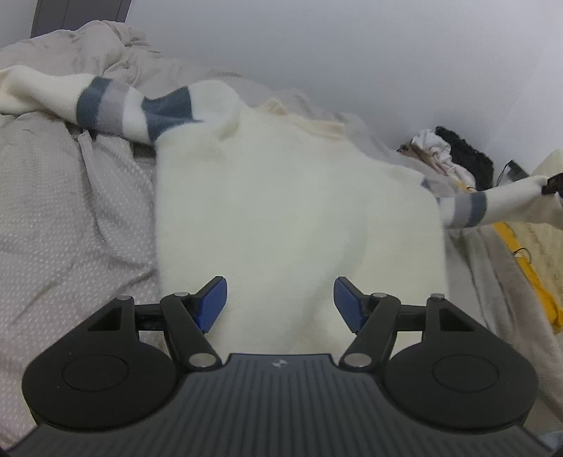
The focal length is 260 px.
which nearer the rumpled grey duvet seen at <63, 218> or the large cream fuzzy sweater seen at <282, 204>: the rumpled grey duvet
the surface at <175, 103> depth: 33.6 centimetres
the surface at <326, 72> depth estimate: 97.6 centimetres
